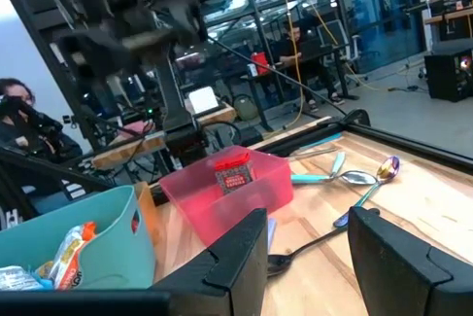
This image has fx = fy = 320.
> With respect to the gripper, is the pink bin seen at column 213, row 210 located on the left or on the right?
Left.
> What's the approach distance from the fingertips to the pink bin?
0.314 meters.
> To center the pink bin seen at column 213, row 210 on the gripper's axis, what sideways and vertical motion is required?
Left 0.114 meters, then down 0.159 meters.
